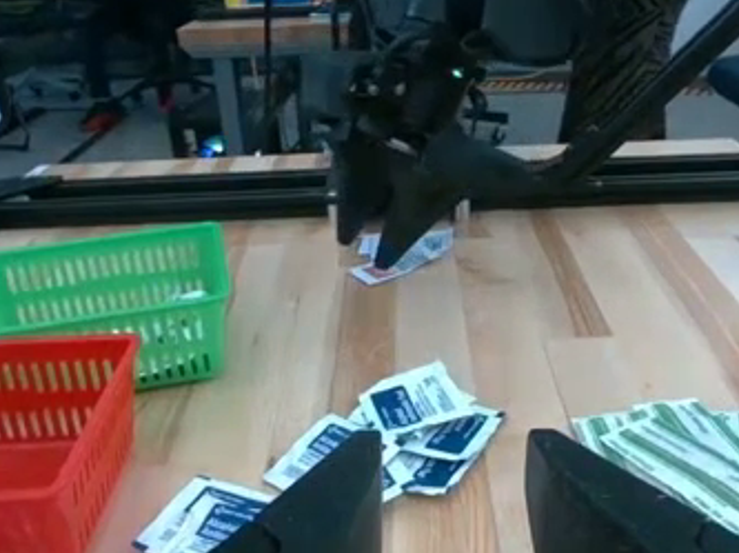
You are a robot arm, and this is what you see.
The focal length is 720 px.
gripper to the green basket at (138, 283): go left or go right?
left
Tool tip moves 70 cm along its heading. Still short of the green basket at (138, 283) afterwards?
no
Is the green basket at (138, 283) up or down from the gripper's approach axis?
down
